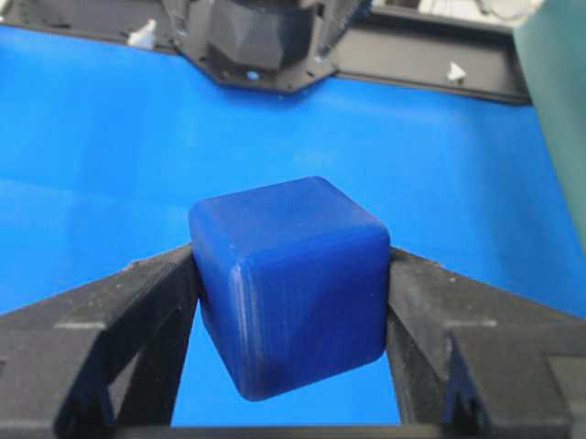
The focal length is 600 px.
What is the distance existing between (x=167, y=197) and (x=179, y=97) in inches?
5.70

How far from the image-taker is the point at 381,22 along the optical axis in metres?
0.826

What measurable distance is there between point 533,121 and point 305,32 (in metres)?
0.308

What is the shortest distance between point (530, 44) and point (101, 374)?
848 mm

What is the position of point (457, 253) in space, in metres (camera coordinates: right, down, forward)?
(0.170, 0.027, 0.601)

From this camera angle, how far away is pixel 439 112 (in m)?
0.724

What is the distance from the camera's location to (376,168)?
2.138 ft

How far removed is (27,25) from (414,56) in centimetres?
48.3

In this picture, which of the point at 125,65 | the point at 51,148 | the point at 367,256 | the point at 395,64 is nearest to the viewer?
the point at 367,256

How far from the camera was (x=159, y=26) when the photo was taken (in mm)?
750

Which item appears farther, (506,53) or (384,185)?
(506,53)

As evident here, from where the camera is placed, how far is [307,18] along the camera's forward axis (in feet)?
2.214

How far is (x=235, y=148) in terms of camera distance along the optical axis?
0.634 m

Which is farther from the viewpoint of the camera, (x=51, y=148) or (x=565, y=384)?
(x=51, y=148)

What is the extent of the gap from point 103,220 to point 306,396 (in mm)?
243

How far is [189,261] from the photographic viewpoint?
0.143 meters

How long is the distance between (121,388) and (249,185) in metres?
0.495

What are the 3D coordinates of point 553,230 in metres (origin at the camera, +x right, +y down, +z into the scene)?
(0.286, 0.004, 0.644)

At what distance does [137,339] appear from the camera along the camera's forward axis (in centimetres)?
10.9

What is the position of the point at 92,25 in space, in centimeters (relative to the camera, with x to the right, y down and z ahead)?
(-24.4, -24.9, 73.2)

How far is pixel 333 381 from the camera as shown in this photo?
1.627ft

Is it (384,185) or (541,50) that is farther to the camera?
(541,50)

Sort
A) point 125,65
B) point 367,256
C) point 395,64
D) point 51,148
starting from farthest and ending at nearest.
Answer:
point 395,64 → point 125,65 → point 51,148 → point 367,256
